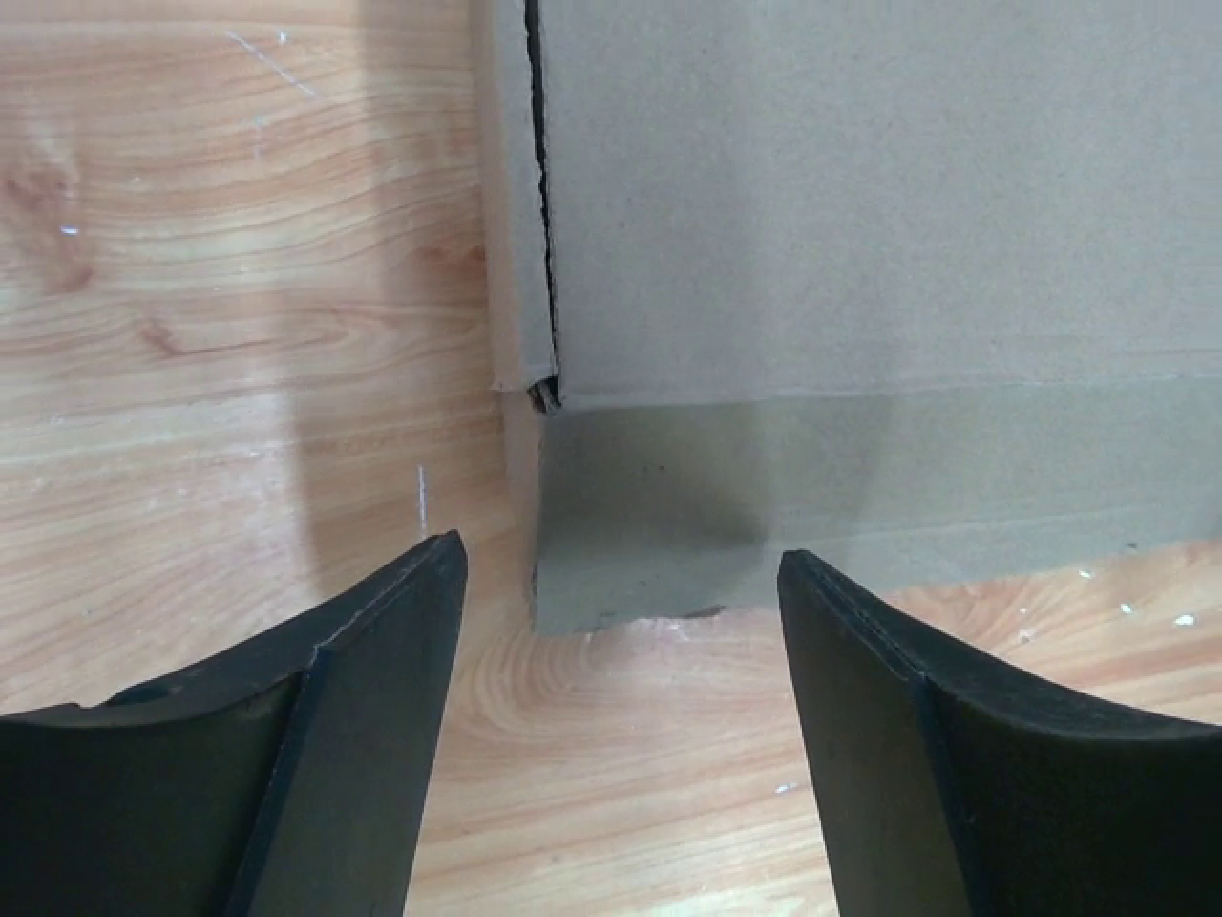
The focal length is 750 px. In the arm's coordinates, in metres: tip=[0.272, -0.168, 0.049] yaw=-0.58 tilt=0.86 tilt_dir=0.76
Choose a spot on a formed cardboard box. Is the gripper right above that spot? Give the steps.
Formed cardboard box: at (854, 281)
Spot straight below the gripper: (619, 558)
Offset right in the image ≈ 0.033 m
Offset up in the image ≈ 0.052 m
Image right, in the arm's axes = (cos(yaw), sin(yaw)) = (cos(-0.58), sin(-0.58)) = (0.836, -0.548)
Image up, in the arm's axes = (-sin(yaw), cos(yaw)) = (0.548, 0.836)
Move = offset right · image right + offset up · image up = 0.033 · (0.836, -0.548) + 0.052 · (0.548, 0.836) = (0.056, 0.025) m
New position = tip + move = (0.272, -0.168) + (0.056, 0.025) = (0.328, -0.143) m
Distance to move = √(0.056² + 0.025²) = 0.061 m
Lined up (within 0.02 m)? 0.061 ≥ 0.02, so no
